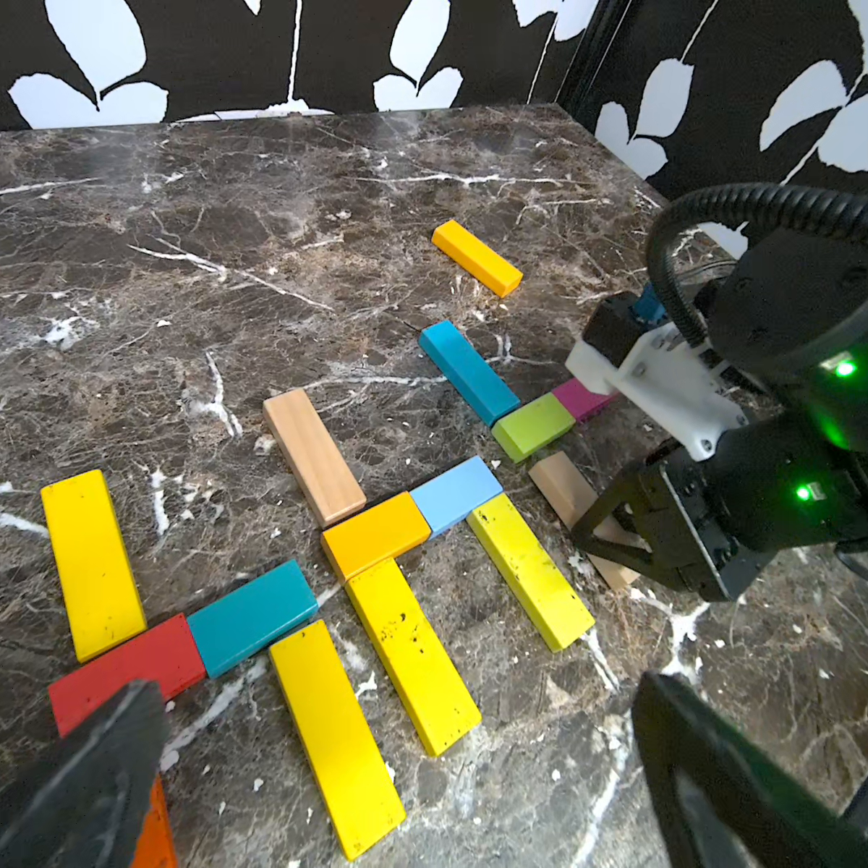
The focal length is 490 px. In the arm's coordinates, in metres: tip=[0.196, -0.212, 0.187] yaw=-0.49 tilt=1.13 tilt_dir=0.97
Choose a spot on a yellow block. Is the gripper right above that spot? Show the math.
Yellow block: pixel (343, 751)
Spot straight below the gripper: (314, 765)
Error right in the picture ≈ 0.013 m
Error up in the picture ≈ 0.006 m
Picture right, in the arm's axes = (cos(yaw), sin(yaw)) = (cos(-0.49), sin(-0.49)) = (0.882, -0.471)
Picture up, in the arm's axes = (-sin(yaw), cos(yaw)) = (0.471, 0.882)
Move = error right * picture right + error up * picture up = 0.013 * (0.882, -0.471) + 0.006 * (0.471, 0.882) = (0.014, -0.001) m
New position = tip + move = (0.196, -0.212) + (0.014, -0.001) = (0.210, -0.213) m
Length of the move = sqrt(0.014^2 + (-0.001)^2) = 0.014 m
Lined up (within 0.02 m)? 0.014 < 0.02, so yes
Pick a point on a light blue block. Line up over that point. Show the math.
Light blue block: pixel (458, 490)
Spot straight below the gripper: (314, 765)
Error right in the picture ≈ 0.080 m
Error up in the picture ≈ 0.141 m
Picture right, in the arm's axes = (cos(yaw), sin(yaw)) = (cos(-0.49), sin(-0.49)) = (0.882, -0.471)
Picture up, in the arm's axes = (-sin(yaw), cos(yaw)) = (0.471, 0.882)
Move = error right * picture right + error up * picture up = 0.080 * (0.882, -0.471) + 0.141 * (0.471, 0.882) = (0.137, 0.087) m
New position = tip + move = (0.196, -0.212) + (0.137, 0.087) = (0.333, -0.125) m
Length of the move = sqrt(0.137^2 + 0.087^2) = 0.162 m
Lined up already (within 0.02 m)? 0.162 >= 0.02, so no
